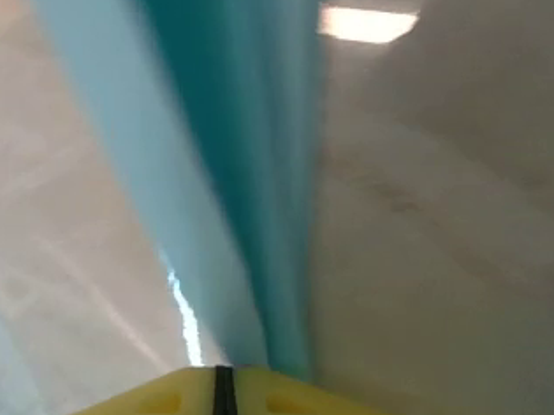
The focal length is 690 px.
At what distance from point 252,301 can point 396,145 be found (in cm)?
3.3

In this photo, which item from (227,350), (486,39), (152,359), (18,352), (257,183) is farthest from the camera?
(18,352)

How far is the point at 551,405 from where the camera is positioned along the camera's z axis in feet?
0.242

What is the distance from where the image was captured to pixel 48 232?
11.6cm

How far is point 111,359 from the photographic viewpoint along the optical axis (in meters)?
0.130

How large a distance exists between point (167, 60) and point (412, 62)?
2.7cm

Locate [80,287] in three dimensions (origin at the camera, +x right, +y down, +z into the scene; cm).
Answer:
(-3.5, 1.4, 12.0)

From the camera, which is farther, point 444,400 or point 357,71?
point 444,400

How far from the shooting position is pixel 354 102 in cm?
6.4

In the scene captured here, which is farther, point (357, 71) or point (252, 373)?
point (252, 373)

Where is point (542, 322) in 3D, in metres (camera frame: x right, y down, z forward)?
(0.025, 0.011, 0.068)

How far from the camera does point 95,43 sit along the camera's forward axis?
0.078 metres

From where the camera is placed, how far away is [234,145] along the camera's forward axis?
0.074 meters

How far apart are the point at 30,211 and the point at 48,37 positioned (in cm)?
4.0

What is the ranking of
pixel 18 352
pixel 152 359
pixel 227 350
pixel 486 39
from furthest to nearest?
pixel 18 352, pixel 152 359, pixel 227 350, pixel 486 39

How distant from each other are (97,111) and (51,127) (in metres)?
0.013

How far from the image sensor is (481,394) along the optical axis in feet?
0.257

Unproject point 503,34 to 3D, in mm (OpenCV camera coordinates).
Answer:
(17, -13, 53)

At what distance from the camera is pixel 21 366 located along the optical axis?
0.536ft

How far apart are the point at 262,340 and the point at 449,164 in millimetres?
40

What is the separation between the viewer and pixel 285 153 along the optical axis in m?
0.071

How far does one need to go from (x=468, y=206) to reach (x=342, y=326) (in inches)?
1.06

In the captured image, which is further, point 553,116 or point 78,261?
point 78,261
